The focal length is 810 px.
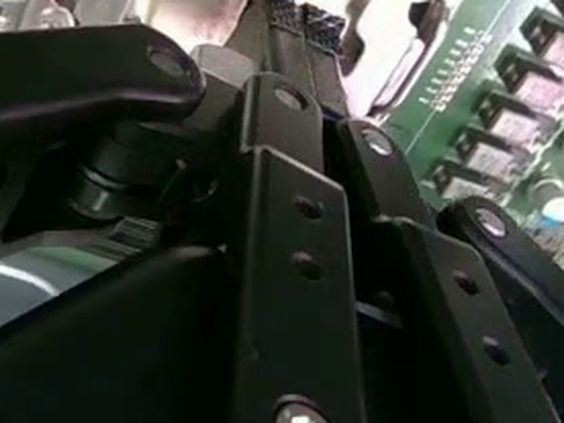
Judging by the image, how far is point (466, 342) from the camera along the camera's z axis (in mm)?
86

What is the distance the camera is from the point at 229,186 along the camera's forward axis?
0.322 ft

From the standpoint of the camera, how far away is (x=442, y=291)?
92 mm

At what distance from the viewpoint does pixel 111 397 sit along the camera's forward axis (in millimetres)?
68

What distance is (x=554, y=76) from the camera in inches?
7.18

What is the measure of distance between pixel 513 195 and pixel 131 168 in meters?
0.129

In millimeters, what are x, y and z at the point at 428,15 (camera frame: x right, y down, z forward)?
(31, -42, 173)

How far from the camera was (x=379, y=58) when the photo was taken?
166 mm

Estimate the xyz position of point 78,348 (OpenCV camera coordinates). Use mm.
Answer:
(-17, 12, 71)

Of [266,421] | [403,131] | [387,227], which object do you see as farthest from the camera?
[403,131]

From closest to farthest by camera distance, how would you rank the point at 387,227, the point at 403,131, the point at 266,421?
the point at 266,421, the point at 387,227, the point at 403,131

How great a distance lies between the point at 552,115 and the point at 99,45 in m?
0.125

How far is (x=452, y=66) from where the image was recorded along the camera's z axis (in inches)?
7.24

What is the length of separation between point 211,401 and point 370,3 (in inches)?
4.31

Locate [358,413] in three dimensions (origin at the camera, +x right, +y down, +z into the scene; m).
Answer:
(0.006, 0.016, 0.070)

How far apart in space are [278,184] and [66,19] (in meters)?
0.095

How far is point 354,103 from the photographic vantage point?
0.172 metres

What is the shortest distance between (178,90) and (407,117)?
0.096 m

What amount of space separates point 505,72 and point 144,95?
110 millimetres

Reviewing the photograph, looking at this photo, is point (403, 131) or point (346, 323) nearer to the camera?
point (346, 323)

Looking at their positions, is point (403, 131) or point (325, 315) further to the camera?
point (403, 131)

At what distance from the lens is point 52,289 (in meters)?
0.207
